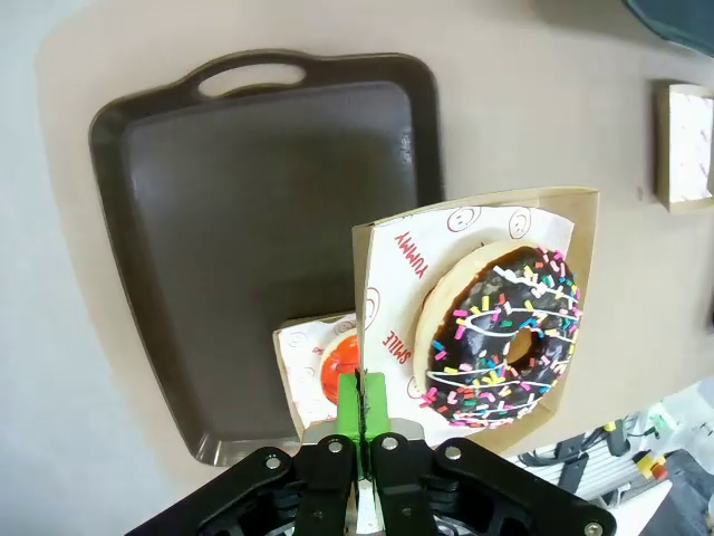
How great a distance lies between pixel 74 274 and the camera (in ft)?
1.095

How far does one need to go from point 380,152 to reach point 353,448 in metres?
0.269

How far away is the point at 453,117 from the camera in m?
0.323

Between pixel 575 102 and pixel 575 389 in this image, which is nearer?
pixel 575 102

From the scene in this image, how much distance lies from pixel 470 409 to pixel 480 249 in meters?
0.068

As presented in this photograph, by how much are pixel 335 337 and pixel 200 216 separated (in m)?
0.158

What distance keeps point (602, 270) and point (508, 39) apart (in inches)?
10.60

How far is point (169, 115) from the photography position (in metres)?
0.294

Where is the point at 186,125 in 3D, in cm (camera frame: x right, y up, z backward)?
(-14.0, 12.2, -29.9)

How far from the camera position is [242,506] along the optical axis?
8.2 centimetres

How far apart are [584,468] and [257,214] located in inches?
35.98

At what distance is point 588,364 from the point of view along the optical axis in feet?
1.475

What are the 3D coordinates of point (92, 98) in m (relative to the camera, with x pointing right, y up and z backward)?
(-0.232, 0.153, -0.278)

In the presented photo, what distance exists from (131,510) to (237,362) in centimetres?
37.1

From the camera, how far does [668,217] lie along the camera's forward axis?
0.385 metres

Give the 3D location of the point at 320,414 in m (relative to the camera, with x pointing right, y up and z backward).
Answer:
(-0.034, -0.137, -0.375)

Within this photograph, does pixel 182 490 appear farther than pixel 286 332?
Yes

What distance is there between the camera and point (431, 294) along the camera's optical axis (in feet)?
0.481

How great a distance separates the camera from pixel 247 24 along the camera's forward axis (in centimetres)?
27.6

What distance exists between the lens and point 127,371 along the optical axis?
380 mm
